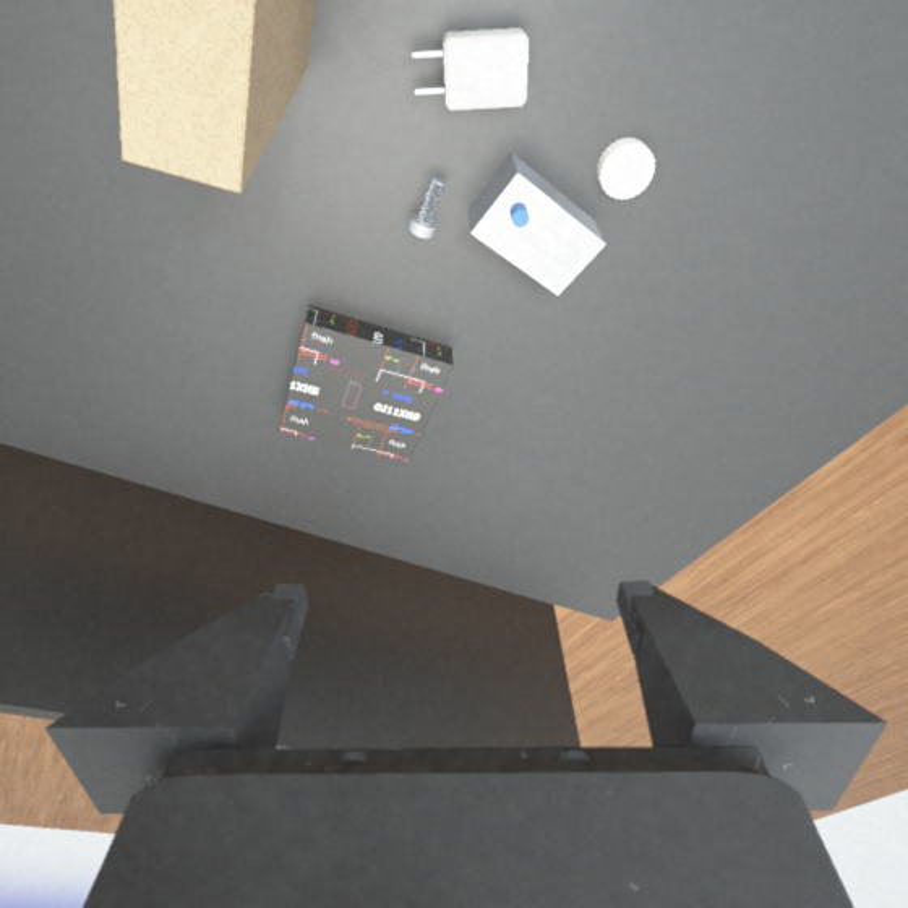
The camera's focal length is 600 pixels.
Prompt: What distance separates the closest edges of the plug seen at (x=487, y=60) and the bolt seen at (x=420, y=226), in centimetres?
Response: 4.5

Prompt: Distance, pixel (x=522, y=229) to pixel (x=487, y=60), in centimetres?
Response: 9.8

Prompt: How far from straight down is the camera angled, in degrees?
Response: 44

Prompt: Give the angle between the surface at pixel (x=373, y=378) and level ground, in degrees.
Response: 0

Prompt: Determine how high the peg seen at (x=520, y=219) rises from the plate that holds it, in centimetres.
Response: 1.3

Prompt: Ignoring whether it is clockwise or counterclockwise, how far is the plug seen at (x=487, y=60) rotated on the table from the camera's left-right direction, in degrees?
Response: 2

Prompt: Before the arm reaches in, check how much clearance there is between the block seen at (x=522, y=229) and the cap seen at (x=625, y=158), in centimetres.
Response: 2.1

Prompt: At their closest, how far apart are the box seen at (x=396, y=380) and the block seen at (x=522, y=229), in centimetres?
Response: 10.0

